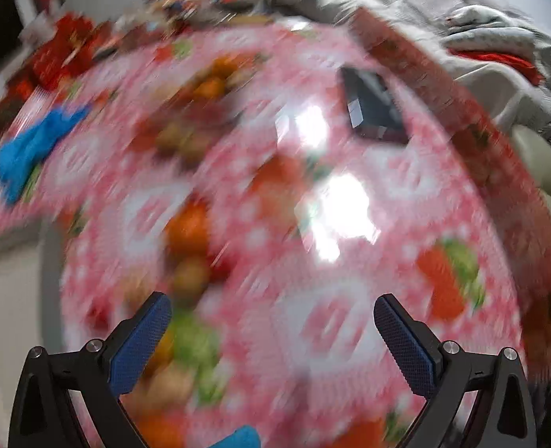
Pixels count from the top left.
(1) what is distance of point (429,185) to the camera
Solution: About 22 centimetres.
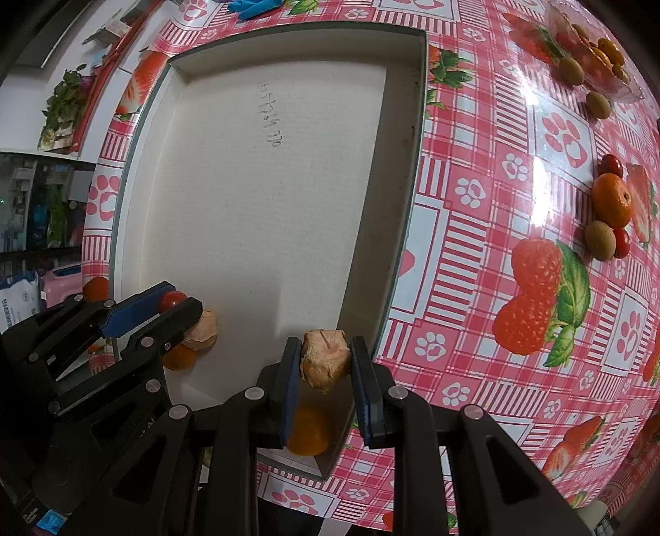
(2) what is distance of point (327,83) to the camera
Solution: About 13 centimetres.
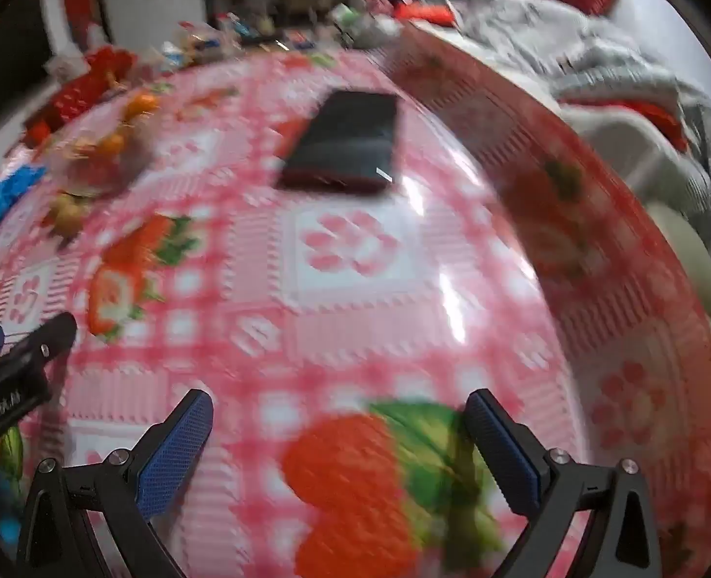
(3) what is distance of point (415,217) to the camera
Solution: About 15 centimetres.
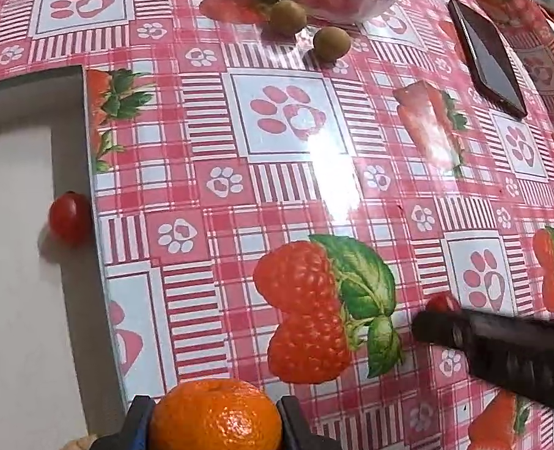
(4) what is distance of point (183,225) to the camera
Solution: About 19 centimetres.
